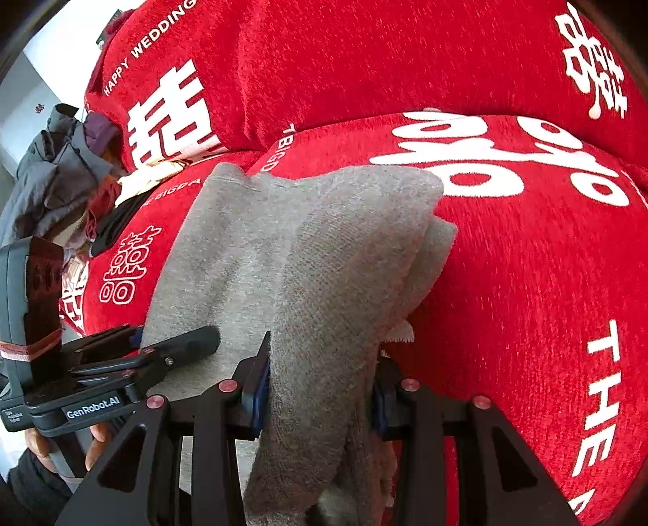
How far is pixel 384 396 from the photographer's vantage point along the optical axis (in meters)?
0.075

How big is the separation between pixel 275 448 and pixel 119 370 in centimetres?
9.7

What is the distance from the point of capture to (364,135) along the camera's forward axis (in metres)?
0.314

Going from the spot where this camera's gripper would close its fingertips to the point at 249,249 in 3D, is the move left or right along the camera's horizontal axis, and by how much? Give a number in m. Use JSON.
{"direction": "left", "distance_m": 0.052}

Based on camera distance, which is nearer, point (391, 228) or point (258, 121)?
point (391, 228)

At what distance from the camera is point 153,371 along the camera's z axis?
0.107 metres

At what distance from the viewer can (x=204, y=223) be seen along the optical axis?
0.195m

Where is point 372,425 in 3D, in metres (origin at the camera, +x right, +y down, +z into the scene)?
(0.019, 0.053, 0.075)

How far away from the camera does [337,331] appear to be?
0.297ft

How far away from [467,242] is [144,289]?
416 millimetres

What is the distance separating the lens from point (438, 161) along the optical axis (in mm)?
225

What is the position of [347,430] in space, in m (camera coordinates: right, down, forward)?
(0.010, 0.054, 0.075)

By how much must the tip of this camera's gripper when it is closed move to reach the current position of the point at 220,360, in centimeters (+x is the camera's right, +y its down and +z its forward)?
(-6.3, 1.7, 1.4)

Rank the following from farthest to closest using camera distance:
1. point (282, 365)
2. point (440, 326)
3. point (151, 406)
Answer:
point (440, 326)
point (282, 365)
point (151, 406)

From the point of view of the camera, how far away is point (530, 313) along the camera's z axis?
0.381 feet

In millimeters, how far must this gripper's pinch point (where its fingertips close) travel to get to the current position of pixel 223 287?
80

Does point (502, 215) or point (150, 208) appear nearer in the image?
point (502, 215)

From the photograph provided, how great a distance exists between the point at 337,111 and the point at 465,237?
0.299 meters

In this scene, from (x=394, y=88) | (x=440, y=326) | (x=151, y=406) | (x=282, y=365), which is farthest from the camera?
(x=394, y=88)

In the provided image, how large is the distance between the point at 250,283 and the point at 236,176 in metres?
0.134

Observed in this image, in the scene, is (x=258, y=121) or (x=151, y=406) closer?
(x=151, y=406)

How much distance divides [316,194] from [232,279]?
0.086 m

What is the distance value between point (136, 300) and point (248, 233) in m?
0.272

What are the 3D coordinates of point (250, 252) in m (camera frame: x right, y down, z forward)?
(-0.049, -0.017, 0.176)

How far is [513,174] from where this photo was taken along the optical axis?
0.588 feet

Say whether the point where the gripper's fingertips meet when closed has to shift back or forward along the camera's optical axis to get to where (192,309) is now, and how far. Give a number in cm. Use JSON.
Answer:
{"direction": "forward", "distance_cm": 2.5}

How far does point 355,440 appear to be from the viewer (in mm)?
75
